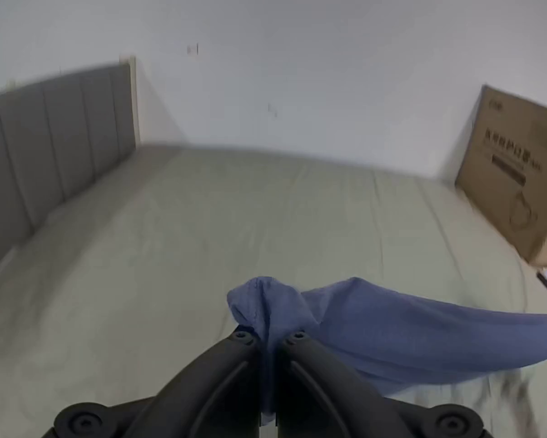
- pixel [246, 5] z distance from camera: 72.7 cm
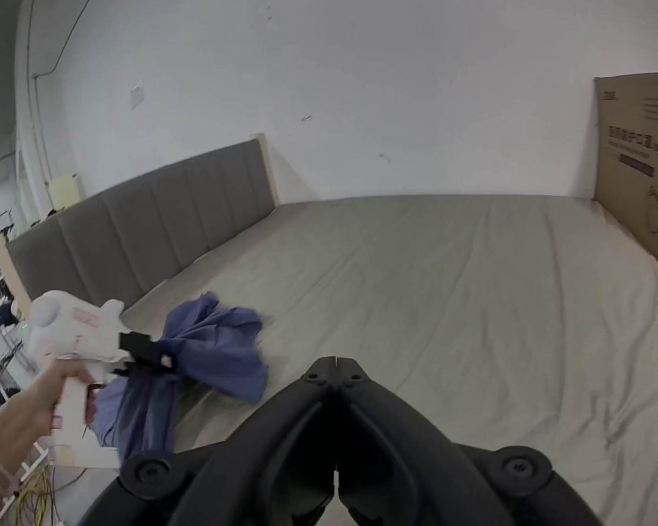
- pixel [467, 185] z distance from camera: 95.8 cm
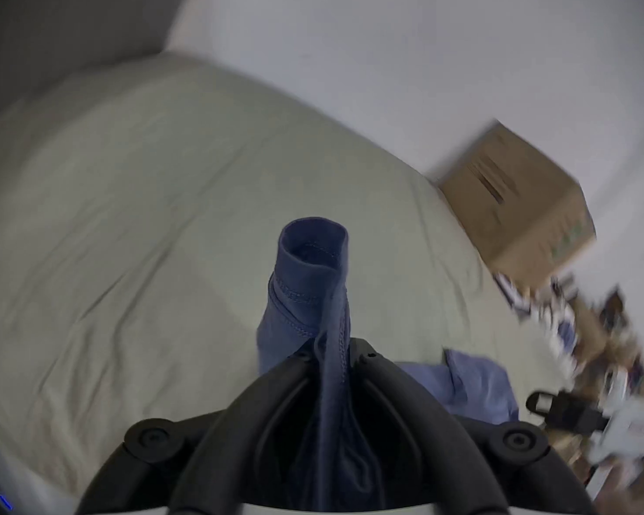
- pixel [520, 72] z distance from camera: 70.3 cm
